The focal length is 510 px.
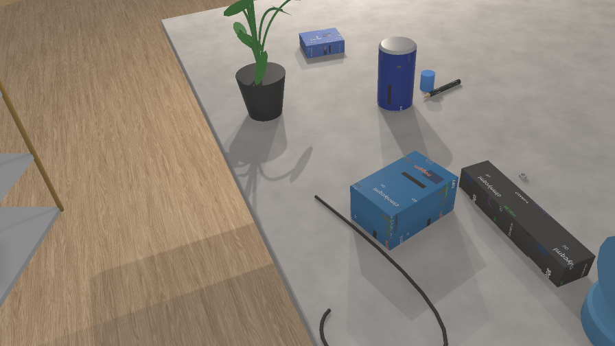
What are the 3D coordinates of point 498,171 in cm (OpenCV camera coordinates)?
(27.6, -0.1, 73.7)

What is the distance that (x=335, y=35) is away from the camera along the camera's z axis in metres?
1.152

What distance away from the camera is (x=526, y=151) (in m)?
0.830

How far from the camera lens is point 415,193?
674 millimetres

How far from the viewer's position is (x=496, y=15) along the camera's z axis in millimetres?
1255

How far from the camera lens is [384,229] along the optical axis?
670 millimetres

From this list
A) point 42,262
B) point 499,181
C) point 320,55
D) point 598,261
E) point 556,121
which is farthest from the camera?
point 42,262

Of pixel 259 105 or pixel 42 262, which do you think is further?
pixel 42 262

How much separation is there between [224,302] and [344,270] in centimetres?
81.4

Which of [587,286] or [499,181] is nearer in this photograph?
[587,286]

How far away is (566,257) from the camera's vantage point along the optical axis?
0.607m

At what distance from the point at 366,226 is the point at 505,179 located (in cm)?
21.0

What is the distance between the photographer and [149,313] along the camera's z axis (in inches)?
54.30

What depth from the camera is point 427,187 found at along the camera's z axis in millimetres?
683

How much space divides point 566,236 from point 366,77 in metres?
0.539

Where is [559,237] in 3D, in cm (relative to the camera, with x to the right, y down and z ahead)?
(31.2, 7.9, 63.3)

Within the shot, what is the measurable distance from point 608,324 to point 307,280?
0.338 meters
